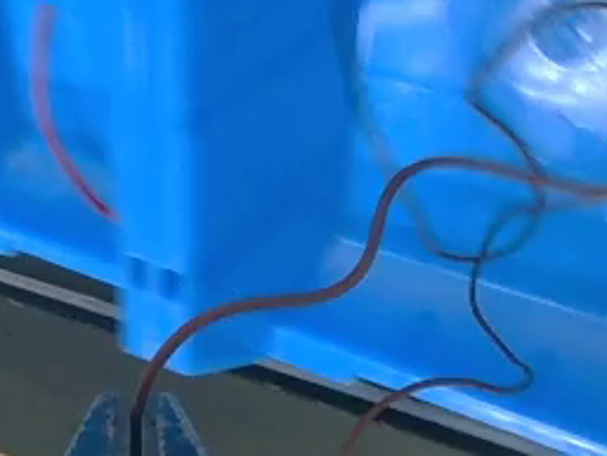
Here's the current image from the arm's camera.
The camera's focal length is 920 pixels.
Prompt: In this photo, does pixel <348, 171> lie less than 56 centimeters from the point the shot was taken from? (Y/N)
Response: Y

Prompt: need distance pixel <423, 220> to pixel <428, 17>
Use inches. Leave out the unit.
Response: 2.8

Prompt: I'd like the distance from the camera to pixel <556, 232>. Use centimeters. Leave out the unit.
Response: 31.2

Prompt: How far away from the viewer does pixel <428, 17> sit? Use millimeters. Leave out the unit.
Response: 296

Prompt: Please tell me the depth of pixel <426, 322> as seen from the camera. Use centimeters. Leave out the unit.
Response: 32.0

